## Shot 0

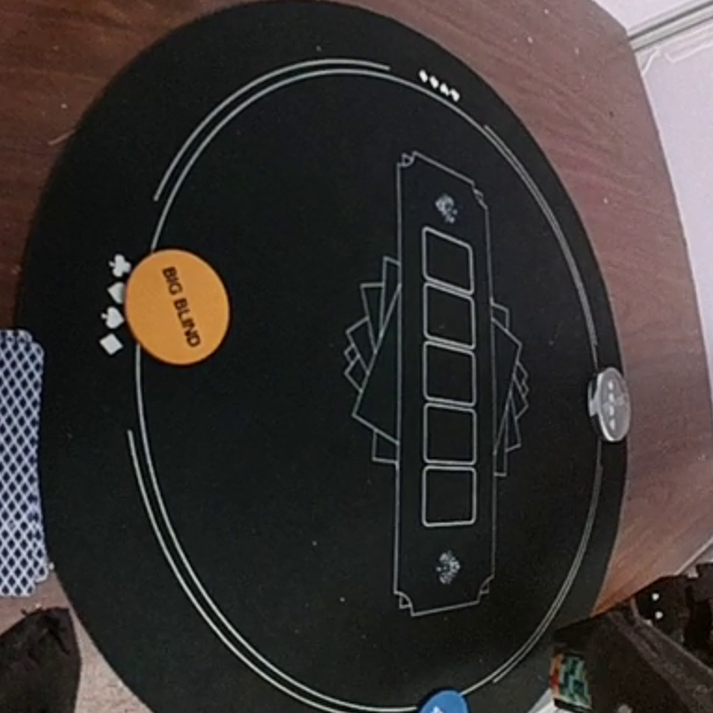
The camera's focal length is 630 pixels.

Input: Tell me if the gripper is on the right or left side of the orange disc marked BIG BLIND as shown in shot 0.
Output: Right
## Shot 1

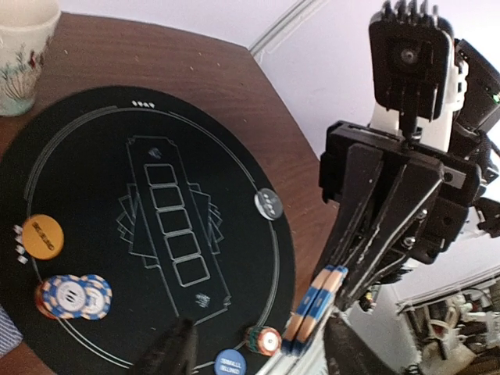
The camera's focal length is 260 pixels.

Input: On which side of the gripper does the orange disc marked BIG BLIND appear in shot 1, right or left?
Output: Left
